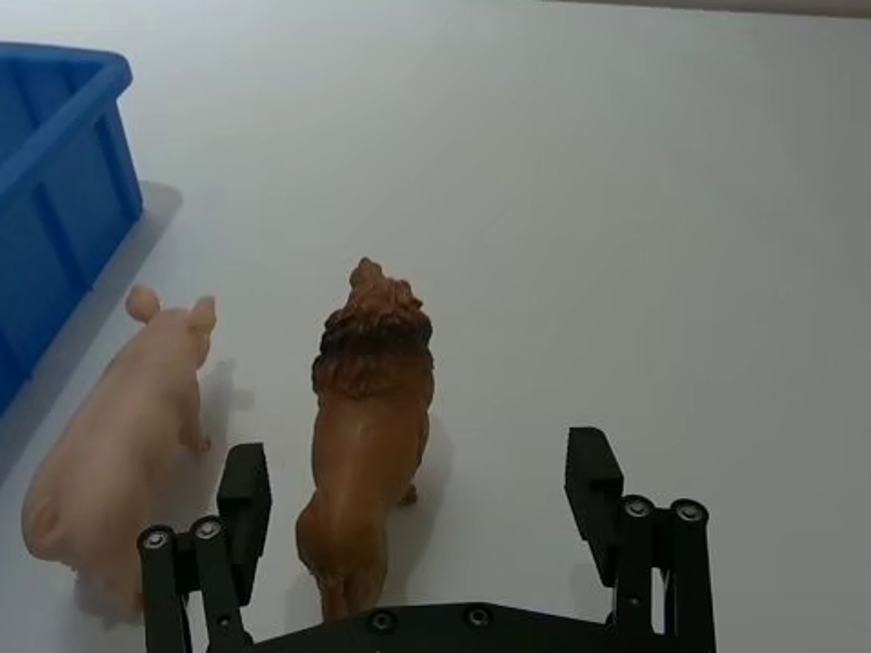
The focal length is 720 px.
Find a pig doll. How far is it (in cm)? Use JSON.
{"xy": [124, 461], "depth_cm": 18.5}
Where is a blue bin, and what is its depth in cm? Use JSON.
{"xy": [2, 62], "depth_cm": 29.9}
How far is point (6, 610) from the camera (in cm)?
20.2
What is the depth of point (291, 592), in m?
0.21
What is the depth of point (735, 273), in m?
0.31
